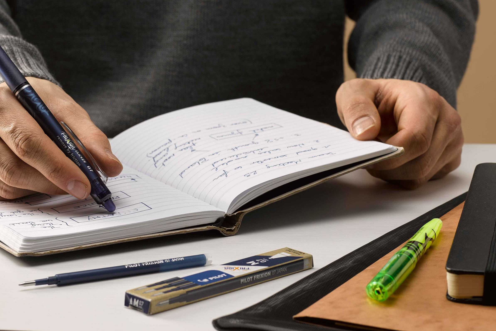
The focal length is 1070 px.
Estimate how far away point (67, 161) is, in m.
0.62
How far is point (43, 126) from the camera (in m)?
0.64
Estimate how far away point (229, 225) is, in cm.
63.9
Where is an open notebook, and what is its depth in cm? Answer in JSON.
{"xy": [173, 177], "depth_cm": 69.5}
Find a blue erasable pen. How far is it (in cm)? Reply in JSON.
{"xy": [44, 116], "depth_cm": 64.0}
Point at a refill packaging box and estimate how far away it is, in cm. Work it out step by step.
Location: (216, 279)
Edges: (126, 304), (311, 257)
Size in the image = √((311 - 126)² + (304 - 257)²) = 191 px
True size ≈ 9.8 cm
Depth = focal length × true size / size in the image = 1070 × 9.8 / 191 = 54.9 cm
